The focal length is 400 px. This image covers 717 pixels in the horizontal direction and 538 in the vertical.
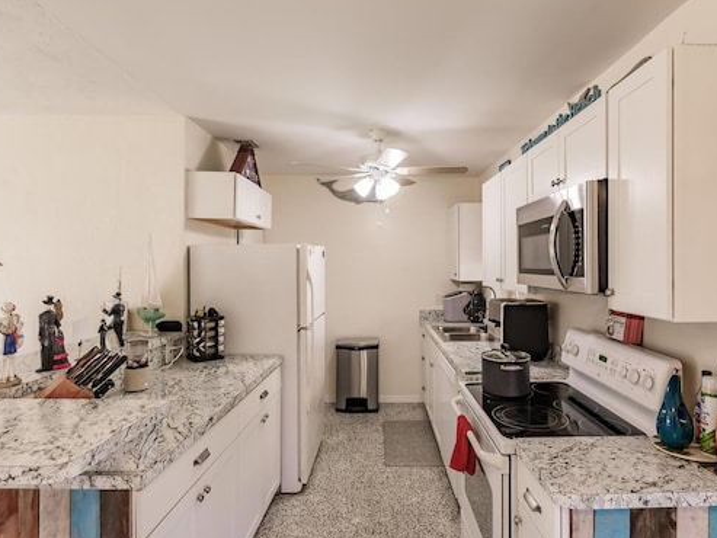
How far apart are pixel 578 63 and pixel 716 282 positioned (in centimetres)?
135

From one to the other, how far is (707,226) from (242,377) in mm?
2127

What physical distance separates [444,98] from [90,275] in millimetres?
2504

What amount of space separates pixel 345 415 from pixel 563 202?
323cm

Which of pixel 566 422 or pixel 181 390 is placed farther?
pixel 181 390

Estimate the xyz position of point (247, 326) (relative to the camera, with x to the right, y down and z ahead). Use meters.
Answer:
(-0.73, 0.39, 2.81)

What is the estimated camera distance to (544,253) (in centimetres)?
175

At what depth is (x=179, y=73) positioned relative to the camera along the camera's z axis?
2.16 meters

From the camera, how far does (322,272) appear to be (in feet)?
11.0

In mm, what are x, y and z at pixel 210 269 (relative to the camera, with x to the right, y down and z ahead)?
(-979, 6, 2843)

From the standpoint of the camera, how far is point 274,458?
261 cm

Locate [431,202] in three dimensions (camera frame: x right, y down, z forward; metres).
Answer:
(0.81, -0.72, 4.36)

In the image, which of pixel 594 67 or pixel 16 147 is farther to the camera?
pixel 16 147

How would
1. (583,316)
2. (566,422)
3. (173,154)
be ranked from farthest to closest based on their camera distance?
(173,154) > (583,316) > (566,422)

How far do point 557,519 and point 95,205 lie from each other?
305cm

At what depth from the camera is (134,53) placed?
1982mm

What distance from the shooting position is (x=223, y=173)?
2.85 metres

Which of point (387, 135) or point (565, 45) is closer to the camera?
point (565, 45)

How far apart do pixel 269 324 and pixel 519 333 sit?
165 centimetres

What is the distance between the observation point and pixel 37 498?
4.02ft

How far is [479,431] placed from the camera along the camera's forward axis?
65.7 inches

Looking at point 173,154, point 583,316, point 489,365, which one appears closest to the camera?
point 489,365

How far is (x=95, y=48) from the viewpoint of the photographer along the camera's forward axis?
197 cm
